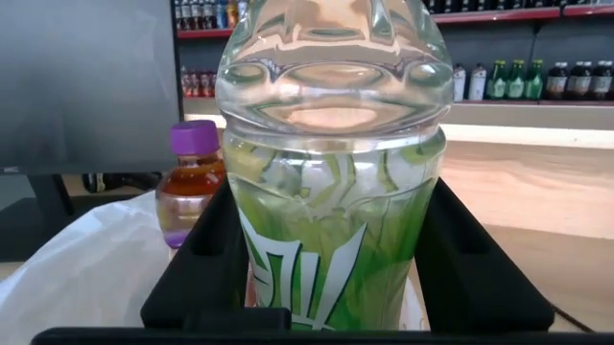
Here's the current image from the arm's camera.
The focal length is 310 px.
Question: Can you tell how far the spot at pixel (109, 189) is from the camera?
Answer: about 64.8 cm

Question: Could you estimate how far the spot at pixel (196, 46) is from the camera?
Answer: about 184.2 cm

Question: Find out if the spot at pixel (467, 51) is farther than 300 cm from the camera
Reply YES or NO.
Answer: NO

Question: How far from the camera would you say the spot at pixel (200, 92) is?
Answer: about 179.5 cm

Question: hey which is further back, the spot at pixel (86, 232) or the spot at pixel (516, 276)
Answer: the spot at pixel (86, 232)

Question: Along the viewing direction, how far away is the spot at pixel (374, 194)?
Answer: about 7.7 cm

